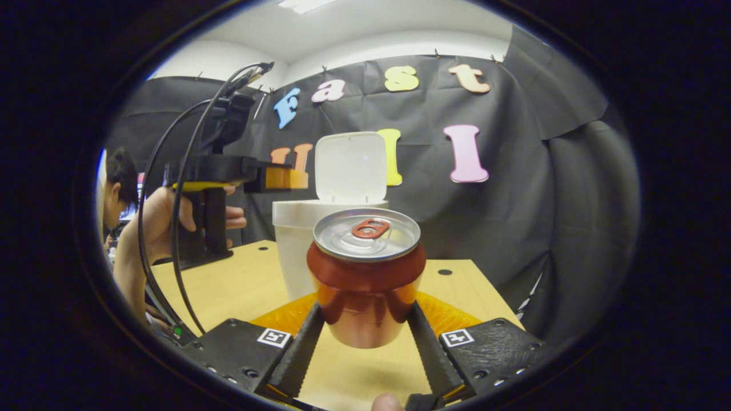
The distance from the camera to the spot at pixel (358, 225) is 97 mm.
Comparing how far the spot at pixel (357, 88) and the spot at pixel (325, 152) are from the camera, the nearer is the spot at pixel (325, 152).
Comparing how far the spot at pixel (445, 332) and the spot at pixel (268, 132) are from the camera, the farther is the spot at pixel (268, 132).
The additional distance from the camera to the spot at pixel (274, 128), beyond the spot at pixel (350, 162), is 599 mm.
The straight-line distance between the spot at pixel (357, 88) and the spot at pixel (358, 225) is 1139 mm.
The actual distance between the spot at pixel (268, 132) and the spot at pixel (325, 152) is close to 989 mm.
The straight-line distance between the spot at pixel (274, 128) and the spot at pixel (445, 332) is 1429 mm.
